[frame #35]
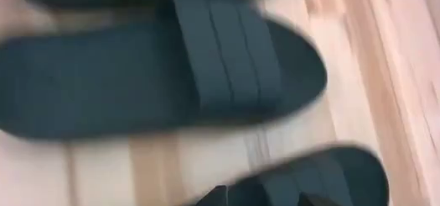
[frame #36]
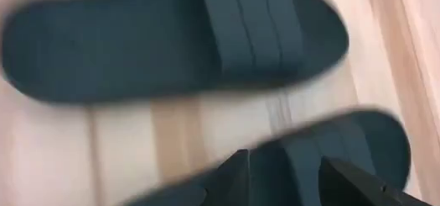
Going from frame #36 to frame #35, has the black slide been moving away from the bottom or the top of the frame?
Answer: the top
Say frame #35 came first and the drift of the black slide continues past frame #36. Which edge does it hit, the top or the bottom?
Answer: the top
